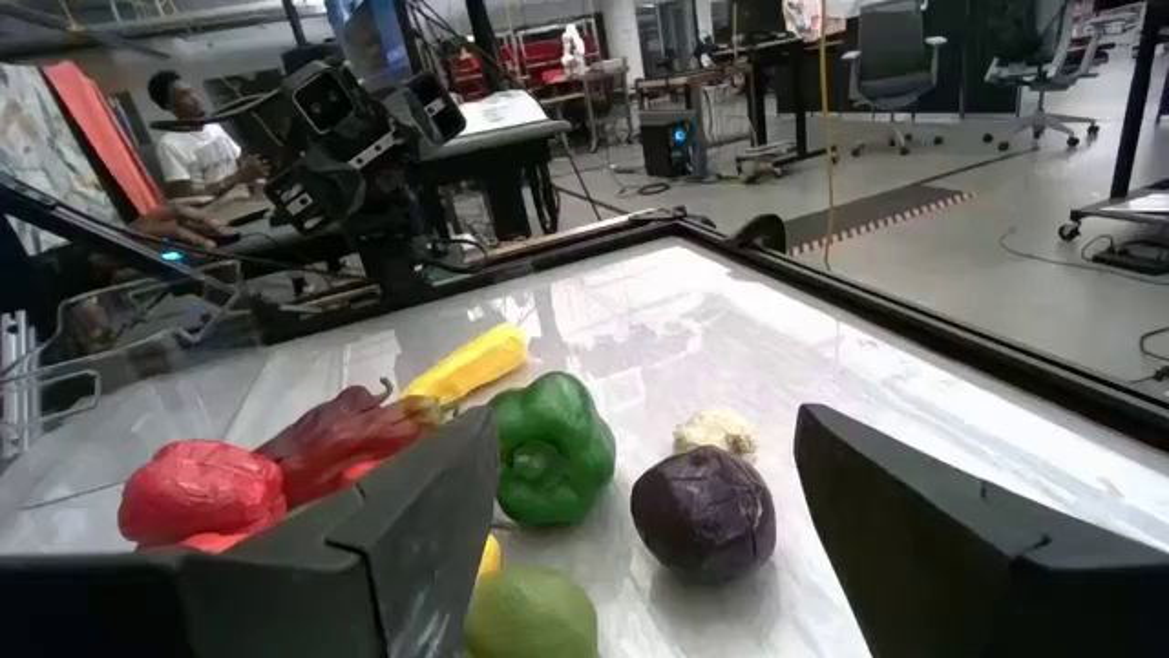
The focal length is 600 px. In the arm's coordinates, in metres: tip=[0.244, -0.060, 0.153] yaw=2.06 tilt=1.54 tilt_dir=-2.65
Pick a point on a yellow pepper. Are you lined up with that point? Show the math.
Yellow pepper: at (494, 355)
Spot straight below the gripper: below the picture
Offset right in the picture ≈ -0.123 m
Offset up in the picture ≈ 0.369 m
Picture right, in the arm's axes = (cos(yaw), sin(yaw)) = (cos(2.06), sin(2.06)) = (-0.470, 0.883)
Picture up, in the arm's axes = (-sin(yaw), cos(yaw)) = (-0.883, -0.470)
Move = offset right * picture right + offset up * picture up = -0.123 * (-0.470, 0.883) + 0.369 * (-0.883, -0.470) = (-0.268, -0.282) m
New position = tip + move = (0.244, -0.060) + (-0.268, -0.282) = (-0.024, -0.342) m
Length of the move = sqrt((-0.268)^2 + (-0.282)^2) = 0.389 m
Lined up (within 0.02 m)? 0.389 >= 0.02, so no
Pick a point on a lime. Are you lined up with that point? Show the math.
Lime: at (534, 613)
Spot straight below the gripper: below the picture
Offset right in the picture ≈ -0.060 m
Offset up in the picture ≈ 0.086 m
Picture right, in the arm's axes = (cos(yaw), sin(yaw)) = (cos(2.06), sin(2.06)) = (-0.470, 0.883)
Picture up, in the arm's axes = (-sin(yaw), cos(yaw)) = (-0.883, -0.470)
Move = offset right * picture right + offset up * picture up = -0.060 * (-0.470, 0.883) + 0.086 * (-0.883, -0.470) = (-0.048, -0.093) m
New position = tip + move = (0.244, -0.060) + (-0.048, -0.093) = (0.196, -0.153) m
Length of the move = sqrt((-0.048)^2 + (-0.093)^2) = 0.105 m
Lined up (within 0.02 m)? 0.105 >= 0.02, so no
